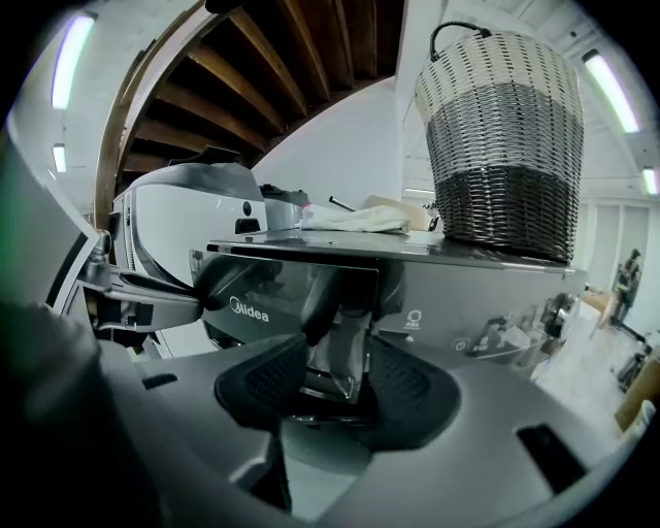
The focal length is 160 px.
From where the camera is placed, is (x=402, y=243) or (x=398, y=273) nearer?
(x=398, y=273)

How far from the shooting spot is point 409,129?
2.10 meters

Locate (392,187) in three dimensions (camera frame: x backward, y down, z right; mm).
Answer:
(-1476, -768, 619)

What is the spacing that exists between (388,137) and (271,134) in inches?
47.58

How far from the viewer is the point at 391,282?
113 mm

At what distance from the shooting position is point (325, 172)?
1.44 m

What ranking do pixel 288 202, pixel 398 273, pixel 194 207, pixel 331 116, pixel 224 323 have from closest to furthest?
1. pixel 398 273
2. pixel 224 323
3. pixel 194 207
4. pixel 288 202
5. pixel 331 116

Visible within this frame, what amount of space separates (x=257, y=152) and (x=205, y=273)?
6.040 ft

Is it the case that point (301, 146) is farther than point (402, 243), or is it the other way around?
point (301, 146)

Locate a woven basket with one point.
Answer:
(500, 143)

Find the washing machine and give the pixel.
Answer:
[485,308]

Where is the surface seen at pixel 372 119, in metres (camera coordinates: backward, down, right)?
(-1.235, -1.452, 0.405)

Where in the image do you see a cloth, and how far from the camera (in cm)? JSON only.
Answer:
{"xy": [355, 217], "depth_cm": 37.1}

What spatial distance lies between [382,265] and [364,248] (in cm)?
2.5

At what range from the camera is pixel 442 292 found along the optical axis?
0.10m

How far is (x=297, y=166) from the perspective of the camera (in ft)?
4.68

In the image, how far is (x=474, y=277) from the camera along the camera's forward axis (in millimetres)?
97

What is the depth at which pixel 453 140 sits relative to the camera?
208 mm

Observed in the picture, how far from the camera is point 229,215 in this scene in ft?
1.42

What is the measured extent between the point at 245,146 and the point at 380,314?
185.1 centimetres
